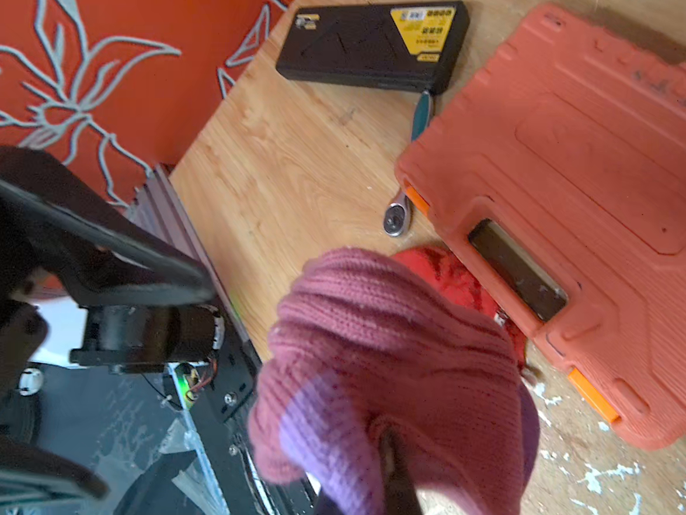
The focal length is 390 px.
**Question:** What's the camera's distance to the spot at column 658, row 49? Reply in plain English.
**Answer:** It's 30.0 cm away.

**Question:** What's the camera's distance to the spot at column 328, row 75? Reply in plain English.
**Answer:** It's 47.0 cm away.

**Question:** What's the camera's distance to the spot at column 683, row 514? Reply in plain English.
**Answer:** It's 25.0 cm away.

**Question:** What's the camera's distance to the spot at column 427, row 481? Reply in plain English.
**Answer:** It's 9.5 cm away.

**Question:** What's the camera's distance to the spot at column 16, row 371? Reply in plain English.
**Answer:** It's 14.4 cm away.

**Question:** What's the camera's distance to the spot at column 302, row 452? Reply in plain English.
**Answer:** It's 8.9 cm away.

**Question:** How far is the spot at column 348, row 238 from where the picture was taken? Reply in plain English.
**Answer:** The spot at column 348, row 238 sits about 43.2 cm away.

